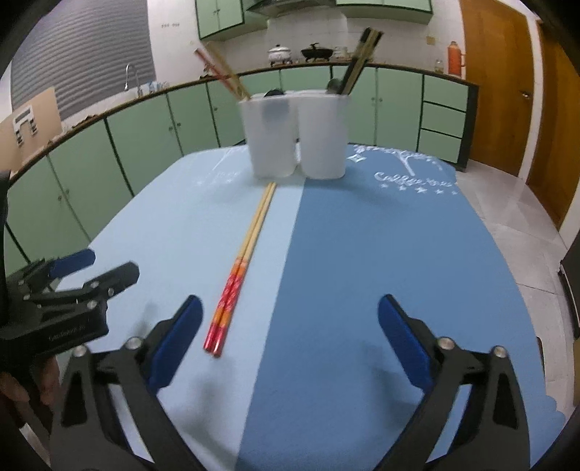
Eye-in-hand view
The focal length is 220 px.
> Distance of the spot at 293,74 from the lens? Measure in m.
1.54 metres.
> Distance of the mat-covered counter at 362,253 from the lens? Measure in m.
0.20 metres.
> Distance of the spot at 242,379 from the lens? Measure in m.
0.12 metres.
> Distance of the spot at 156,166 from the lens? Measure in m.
1.31 metres.
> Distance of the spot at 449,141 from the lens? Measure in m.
1.32 metres.
